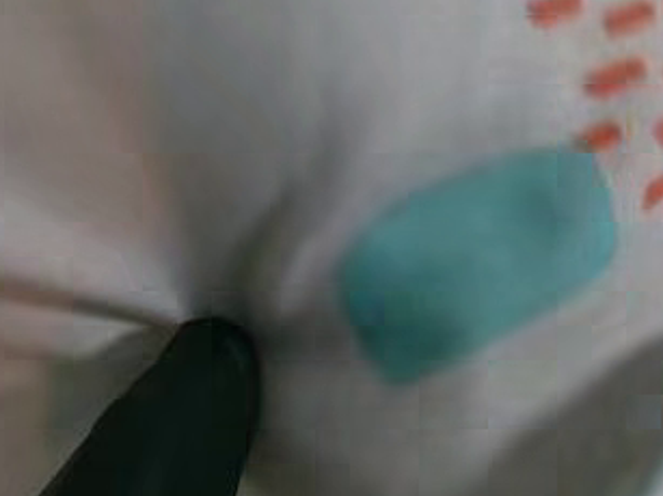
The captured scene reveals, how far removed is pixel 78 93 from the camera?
9.0cm

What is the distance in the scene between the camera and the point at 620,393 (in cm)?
11.1

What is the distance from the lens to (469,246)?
0.10 m

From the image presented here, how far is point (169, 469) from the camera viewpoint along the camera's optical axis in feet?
0.26

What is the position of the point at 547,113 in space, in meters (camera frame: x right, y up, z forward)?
(0.024, 0.015, 0.098)

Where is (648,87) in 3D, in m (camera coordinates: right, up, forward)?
(0.038, 0.019, 0.103)

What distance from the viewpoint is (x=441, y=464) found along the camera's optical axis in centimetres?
10.4

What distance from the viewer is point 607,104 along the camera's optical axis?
101mm

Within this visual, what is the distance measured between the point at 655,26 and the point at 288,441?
0.07 m

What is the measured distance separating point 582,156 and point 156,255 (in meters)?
0.05

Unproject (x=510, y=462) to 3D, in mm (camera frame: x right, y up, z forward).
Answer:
(22, -27, 106)

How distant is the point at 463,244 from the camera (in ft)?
0.32

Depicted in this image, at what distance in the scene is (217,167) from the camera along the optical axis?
9.4 cm

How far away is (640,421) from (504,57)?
54mm

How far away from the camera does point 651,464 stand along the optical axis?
0.12 metres

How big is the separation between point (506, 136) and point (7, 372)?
60 millimetres

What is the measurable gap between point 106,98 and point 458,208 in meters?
0.04
